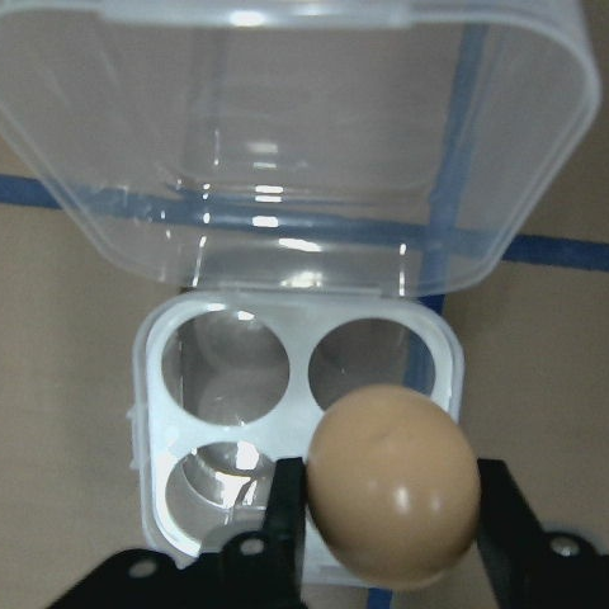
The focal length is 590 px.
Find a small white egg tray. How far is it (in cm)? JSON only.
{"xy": [324, 311], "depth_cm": 17.3}
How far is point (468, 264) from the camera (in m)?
0.202
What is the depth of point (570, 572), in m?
0.098
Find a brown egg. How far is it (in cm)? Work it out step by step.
Position in the image: (392, 468)
Edge pixels: (307, 487), (478, 487)
Apparent span = 478 − 307 = 171 px
Real span ≈ 3.9 cm
Distance = focal length × real span ÷ apparent span = 590 × 3.9 ÷ 171 = 13.5 cm
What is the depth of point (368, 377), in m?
0.214
